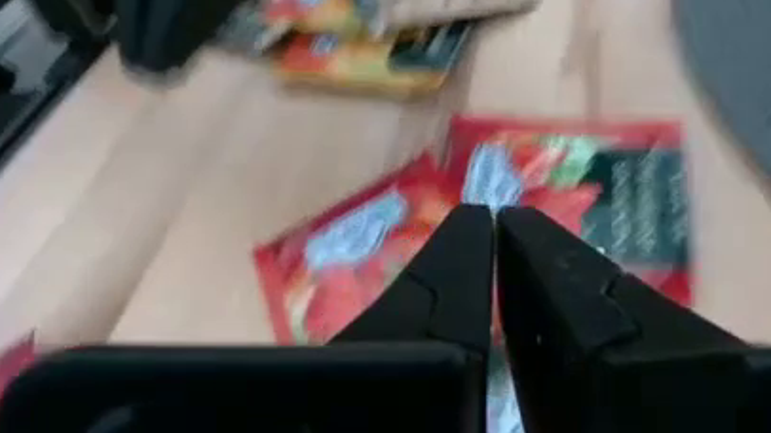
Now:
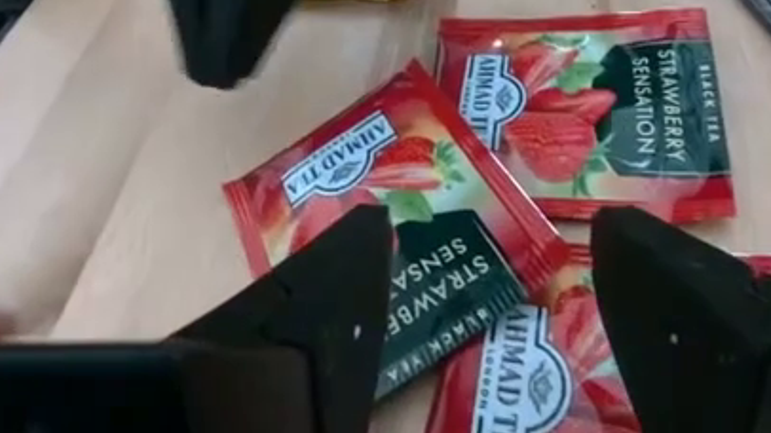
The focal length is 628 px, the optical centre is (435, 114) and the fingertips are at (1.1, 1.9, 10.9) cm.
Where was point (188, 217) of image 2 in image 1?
[217, 274]
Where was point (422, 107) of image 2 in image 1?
[431, 191]
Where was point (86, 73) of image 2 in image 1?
[135, 138]
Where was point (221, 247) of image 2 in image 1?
[245, 303]
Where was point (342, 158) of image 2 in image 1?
[359, 230]
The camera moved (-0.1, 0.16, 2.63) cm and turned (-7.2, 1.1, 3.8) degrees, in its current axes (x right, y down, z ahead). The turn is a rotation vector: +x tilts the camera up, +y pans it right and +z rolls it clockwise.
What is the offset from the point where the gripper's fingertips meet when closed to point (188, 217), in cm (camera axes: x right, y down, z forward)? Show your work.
In image 1: (217, 274)
Lens distortion: small
Without the rotation = (217, 274) rotated by (7.2, -1.1, -3.8) degrees = (217, 207)
Disparity in x = 217 − 188 = 29 px
Pixels from centre = 217 − 435 = -218 px
Depth = (focal length × move right − pixels from centre × move ahead) ÷ disparity = (628 × (-0.1) − (-218) × 2.63) ÷ 29 = (-62.8 − (-573.34)) ÷ 29 = 510.54 ÷ 29 = 17.6 cm
Right of the camera = (x − centre x) × depth ÷ focal length = (188 − 435) × 17.6 ÷ 628 = -6.9 cm
Down from the camera = (y − centre y) × depth ÷ focal length = (217 − 114) × 17.6 ÷ 628 = 2.9 cm
From the fingertips = (right, down, depth) − fingertips = (-6.9, 2.9, 17.6) − (1.1, 1.9, 10.9) = (-8.0, 1.0, 6.7) cm
If I closed now, would that point be between the fingertips? no
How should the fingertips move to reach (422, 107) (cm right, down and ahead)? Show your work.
In image 1: (431, 191)
Lens distortion: small
Without the rotation = (431, 191) rotated by (7.2, -1.1, -3.8) degrees = (421, 112)
Disparity in y = 112 − 107 = 5 px, too small to triangulate
Depth by eye ≈ 16.6 cm
Right of the camera = (x − centre x) × depth ÷ focal length = (422 − 435) × 16.6 ÷ 628 = -0.3 cm
Down from the camera = (y − centre y) × depth ÷ focal length = (107 − 114) × 16.6 ÷ 628 = -0.2 cm
From the fingertips = (right, down, depth) − fingertips = (-0.3, -0.2, 16.6) − (1.1, 1.9, 10.9) = (-1.4, -2.1, 5.7) cm
If I closed now, would that point be between the fingertips? no
